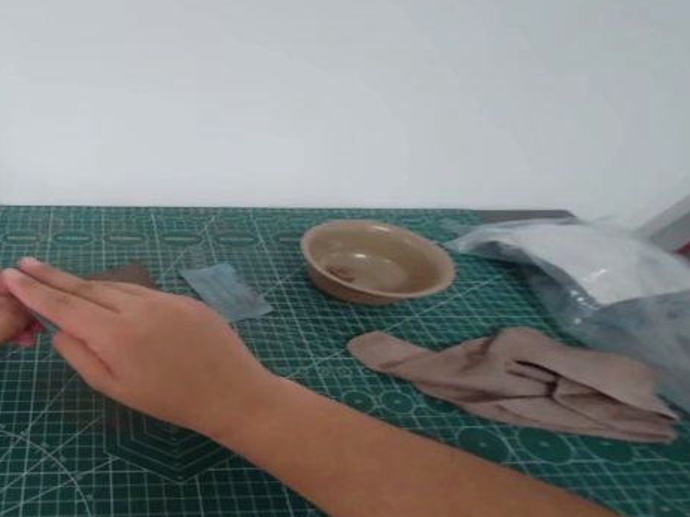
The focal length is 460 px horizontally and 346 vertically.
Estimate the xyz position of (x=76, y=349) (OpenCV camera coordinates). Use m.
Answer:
(-0.119, 0.054, 0.193)

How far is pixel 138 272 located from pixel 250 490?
23.2cm

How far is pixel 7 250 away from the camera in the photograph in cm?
33.9

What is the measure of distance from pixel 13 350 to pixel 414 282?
1.067 ft

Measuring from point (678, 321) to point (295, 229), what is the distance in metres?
0.288

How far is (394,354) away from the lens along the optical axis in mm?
378

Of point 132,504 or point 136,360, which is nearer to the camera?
point 136,360

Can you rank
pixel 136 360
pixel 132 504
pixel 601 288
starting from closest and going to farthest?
pixel 136 360, pixel 132 504, pixel 601 288

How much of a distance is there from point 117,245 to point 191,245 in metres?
0.068

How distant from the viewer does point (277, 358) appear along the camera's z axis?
344 millimetres

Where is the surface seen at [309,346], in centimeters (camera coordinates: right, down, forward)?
(-2.1, 8.4, 36.4)

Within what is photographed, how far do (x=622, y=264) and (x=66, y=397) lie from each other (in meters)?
0.426

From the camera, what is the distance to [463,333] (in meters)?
0.430

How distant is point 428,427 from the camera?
337 millimetres

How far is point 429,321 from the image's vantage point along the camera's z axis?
43.4 centimetres

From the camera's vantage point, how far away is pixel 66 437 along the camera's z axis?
225mm

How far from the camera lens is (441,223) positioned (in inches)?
22.53

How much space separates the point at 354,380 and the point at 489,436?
87mm

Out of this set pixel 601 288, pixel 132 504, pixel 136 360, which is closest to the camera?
pixel 136 360

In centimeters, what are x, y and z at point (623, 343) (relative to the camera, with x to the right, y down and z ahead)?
(18.1, 8.6, 44.6)

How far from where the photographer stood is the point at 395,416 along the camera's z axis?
1.098 feet

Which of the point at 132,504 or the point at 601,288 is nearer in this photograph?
the point at 132,504
